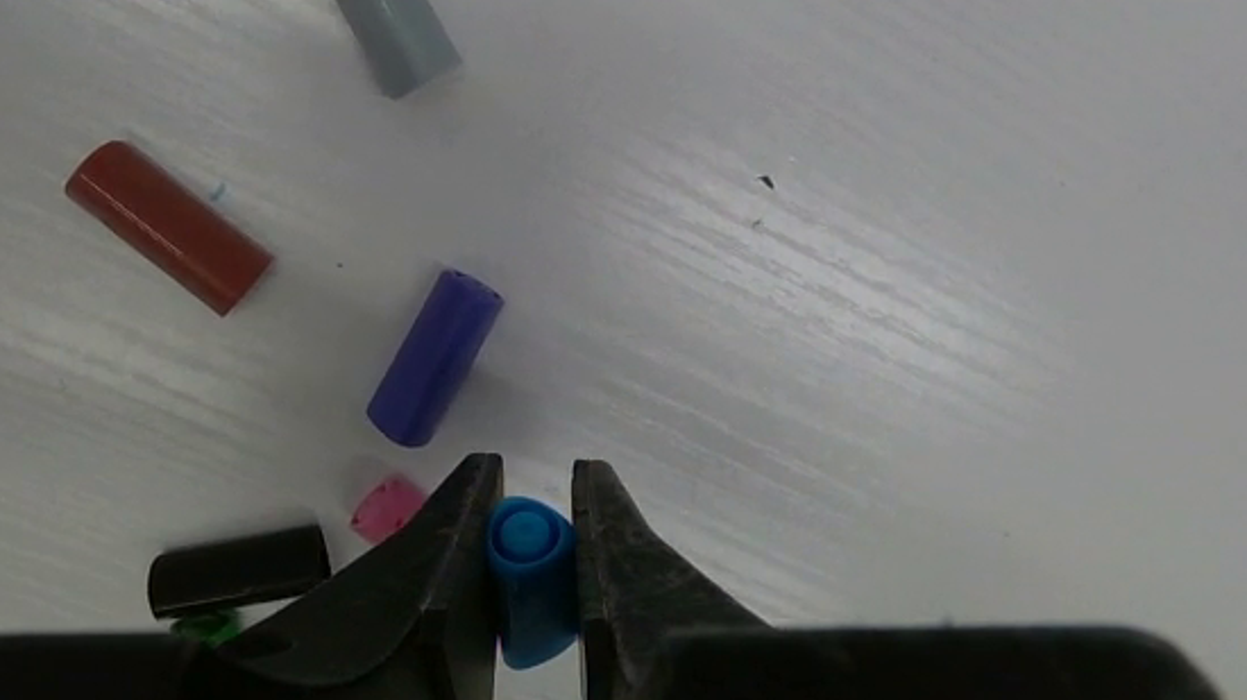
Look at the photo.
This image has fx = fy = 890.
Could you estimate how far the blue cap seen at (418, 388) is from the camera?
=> 15.3 cm
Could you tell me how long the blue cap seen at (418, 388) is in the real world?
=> 3.1 cm
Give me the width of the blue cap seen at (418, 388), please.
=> 1.2 cm
